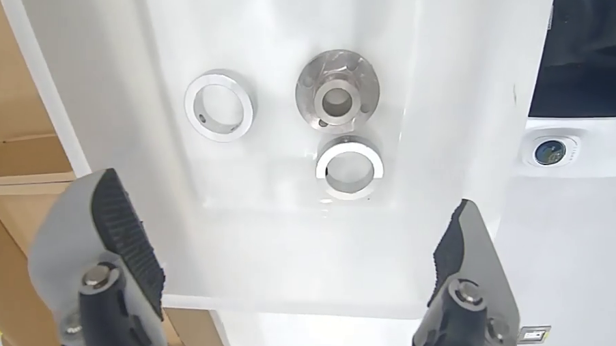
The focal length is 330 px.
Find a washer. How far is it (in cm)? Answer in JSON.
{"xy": [193, 101], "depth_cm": 22.7}
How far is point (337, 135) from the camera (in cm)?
24.4
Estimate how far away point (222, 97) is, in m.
0.237
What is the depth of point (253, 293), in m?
0.214
